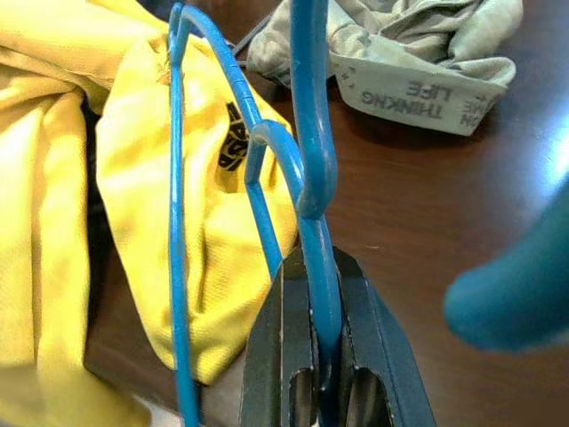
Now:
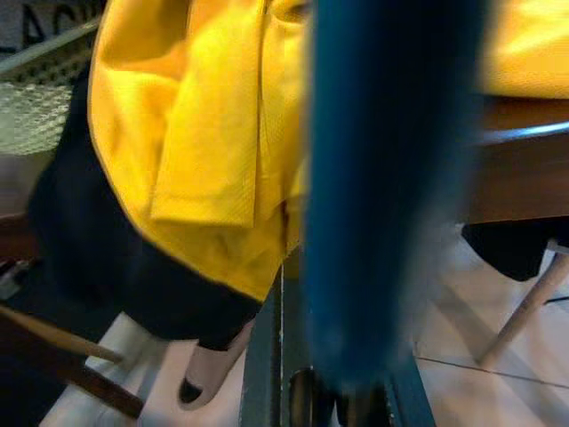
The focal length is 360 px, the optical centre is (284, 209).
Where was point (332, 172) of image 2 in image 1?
moved
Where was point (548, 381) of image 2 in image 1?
out of view
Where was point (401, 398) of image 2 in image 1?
on the gripper
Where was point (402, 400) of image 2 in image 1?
on the gripper
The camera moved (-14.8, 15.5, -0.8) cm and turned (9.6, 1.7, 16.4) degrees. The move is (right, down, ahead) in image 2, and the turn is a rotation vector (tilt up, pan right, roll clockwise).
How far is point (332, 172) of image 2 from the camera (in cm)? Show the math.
Match in image 1: it moved, so can't triangulate
Depth by eye ~ 6.0 cm
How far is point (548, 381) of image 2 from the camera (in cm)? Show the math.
Match in image 1: out of view, so can't triangulate
Depth by eye ~ 62.8 cm
